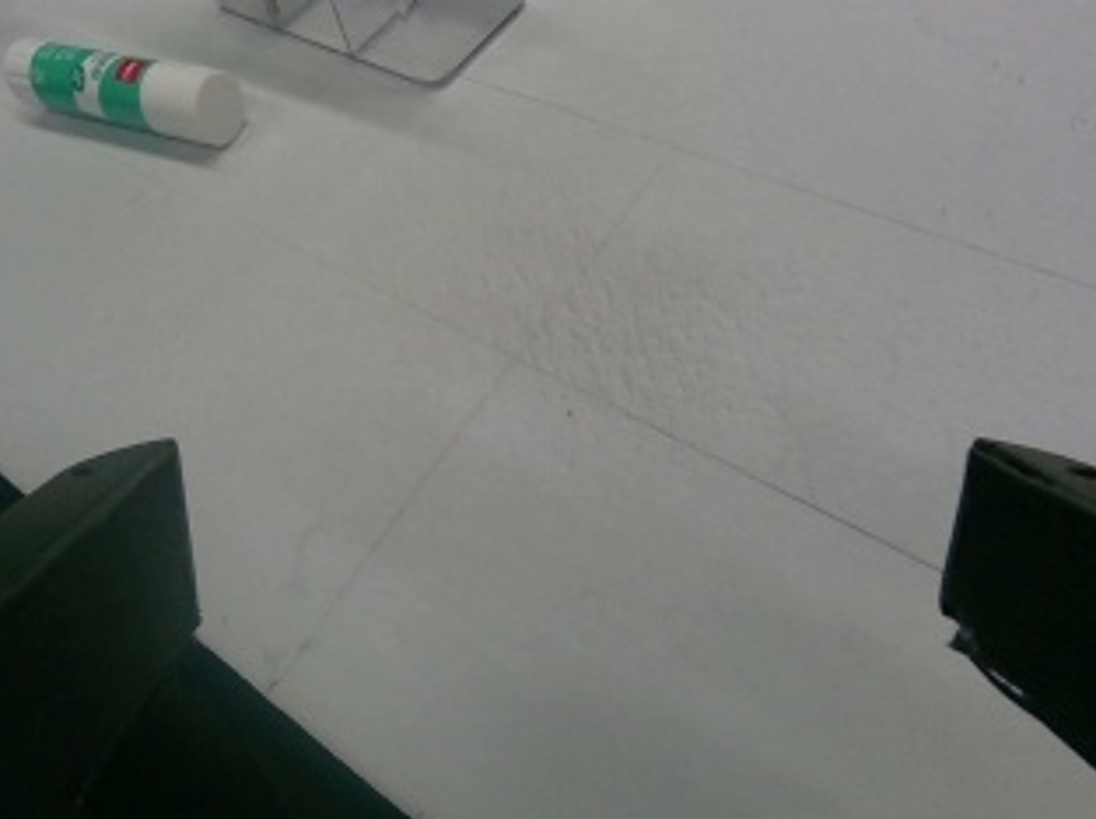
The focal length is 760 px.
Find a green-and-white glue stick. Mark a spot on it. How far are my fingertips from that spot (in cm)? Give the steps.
Where the fingertips would meet: at (555, 463), depth ≈ 11.2 cm
Green-and-white glue stick: at (166, 96), depth ≈ 26.4 cm
Forward = object depth - fingertip depth = 26.4 - 11.2 = 15.2 cm
Right of the fingertips ≈ -12.4 cm
Down from the fingertips ≈ -11.9 cm
Total distance = √(forward² + right² + down²) = √(15.2² + (-12.4)² + (-11.9)²) = 22.9 cm
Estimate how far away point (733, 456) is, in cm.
19.4
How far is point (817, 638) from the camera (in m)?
0.17
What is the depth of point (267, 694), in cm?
18.4
